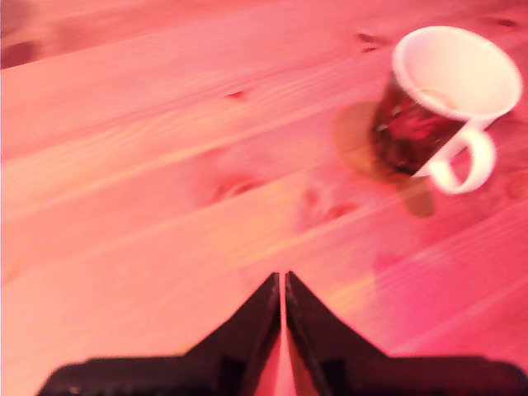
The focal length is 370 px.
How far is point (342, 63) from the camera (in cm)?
34.6
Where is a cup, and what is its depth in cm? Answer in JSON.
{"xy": [454, 82], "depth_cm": 28.6}
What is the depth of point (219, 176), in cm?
28.2
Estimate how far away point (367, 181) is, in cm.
29.1
